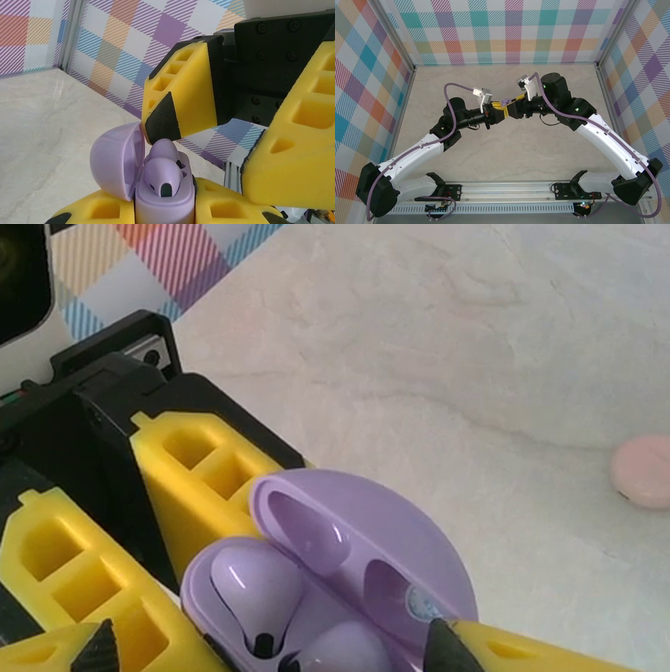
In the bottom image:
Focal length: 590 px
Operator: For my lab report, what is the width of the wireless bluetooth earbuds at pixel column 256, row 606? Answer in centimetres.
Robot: 1.3
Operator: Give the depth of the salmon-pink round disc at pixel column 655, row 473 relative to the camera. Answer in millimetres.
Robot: 373
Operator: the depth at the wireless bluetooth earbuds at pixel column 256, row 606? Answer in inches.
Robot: 3.8
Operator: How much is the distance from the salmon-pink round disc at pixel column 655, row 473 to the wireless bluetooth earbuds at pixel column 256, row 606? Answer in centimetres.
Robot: 37.5
